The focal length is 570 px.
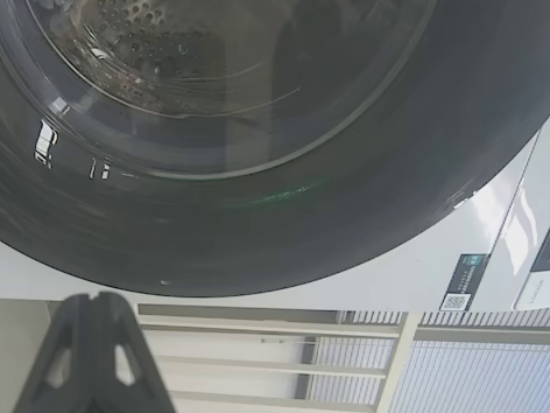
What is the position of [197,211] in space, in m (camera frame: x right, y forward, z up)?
(-0.057, 0.430, -0.005)

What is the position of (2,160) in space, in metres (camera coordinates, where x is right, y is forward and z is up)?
(-0.193, 0.380, 0.033)

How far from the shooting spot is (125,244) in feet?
1.393

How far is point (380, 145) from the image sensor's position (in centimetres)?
41.8

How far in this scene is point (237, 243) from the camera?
0.439 meters

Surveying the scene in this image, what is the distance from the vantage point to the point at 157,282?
45.1cm

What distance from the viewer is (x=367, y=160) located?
0.422 m

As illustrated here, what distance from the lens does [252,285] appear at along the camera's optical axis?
0.457m

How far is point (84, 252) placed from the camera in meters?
0.419

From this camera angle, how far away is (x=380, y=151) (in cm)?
41.9

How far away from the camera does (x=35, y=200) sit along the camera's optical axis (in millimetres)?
395
